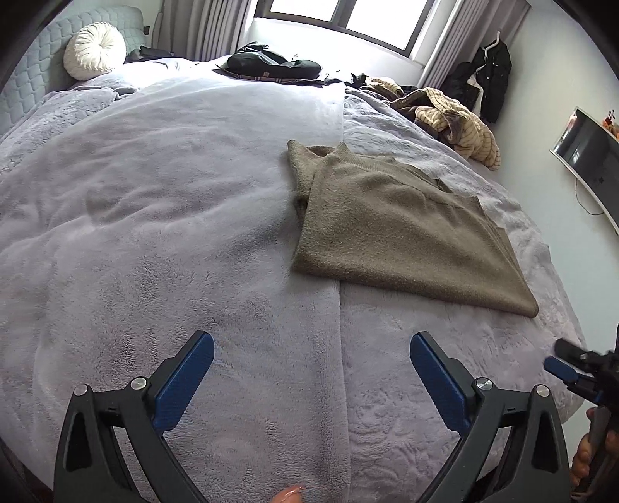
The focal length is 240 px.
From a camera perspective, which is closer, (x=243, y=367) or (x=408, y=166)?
(x=243, y=367)

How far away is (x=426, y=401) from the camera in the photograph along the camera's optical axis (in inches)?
5.99

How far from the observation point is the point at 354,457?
0.376ft

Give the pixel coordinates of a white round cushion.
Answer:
(95, 50)

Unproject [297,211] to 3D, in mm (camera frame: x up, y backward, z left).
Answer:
(55, -252, 15)

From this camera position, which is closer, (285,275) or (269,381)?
(269,381)

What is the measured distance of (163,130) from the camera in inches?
10.65

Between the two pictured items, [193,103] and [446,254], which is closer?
[446,254]

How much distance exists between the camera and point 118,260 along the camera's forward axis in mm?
139

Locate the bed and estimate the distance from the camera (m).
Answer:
[174, 232], 0.180 m

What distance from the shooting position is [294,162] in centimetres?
29.3

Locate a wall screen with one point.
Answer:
(592, 159)

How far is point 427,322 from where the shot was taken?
0.696 feet

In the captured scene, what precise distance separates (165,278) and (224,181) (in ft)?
0.470

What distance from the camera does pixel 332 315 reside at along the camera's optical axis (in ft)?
0.603

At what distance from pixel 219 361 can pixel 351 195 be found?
0.727 feet

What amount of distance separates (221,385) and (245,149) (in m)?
0.299

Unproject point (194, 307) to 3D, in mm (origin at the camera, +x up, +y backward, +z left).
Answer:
(-30, -151, 82)

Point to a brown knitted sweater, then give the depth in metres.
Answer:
(402, 228), 0.273 metres

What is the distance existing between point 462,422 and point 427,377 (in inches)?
1.30

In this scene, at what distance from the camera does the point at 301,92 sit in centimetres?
55.9

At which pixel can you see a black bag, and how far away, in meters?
[275, 66], 0.572 meters
